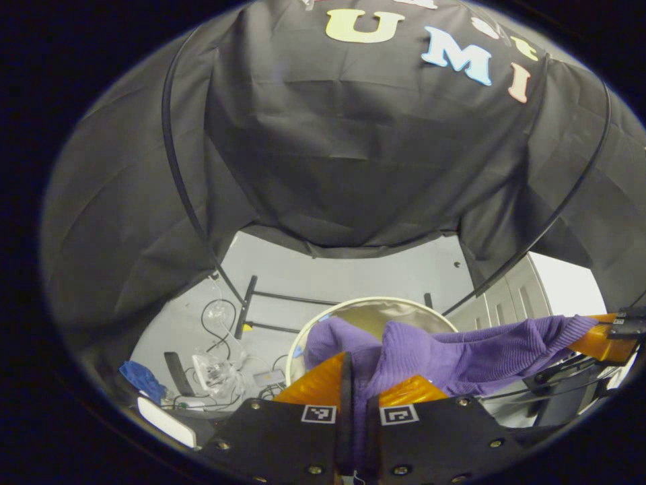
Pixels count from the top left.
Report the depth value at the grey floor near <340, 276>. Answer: approx. 0.891 metres
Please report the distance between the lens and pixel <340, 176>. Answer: approx. 0.773 metres
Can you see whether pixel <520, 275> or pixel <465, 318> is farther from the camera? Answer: pixel <465, 318>
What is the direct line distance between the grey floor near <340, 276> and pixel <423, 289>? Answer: approx. 0.411 metres
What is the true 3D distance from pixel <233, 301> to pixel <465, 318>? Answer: approx. 0.946 metres
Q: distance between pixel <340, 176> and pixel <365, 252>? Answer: approx. 0.414 metres
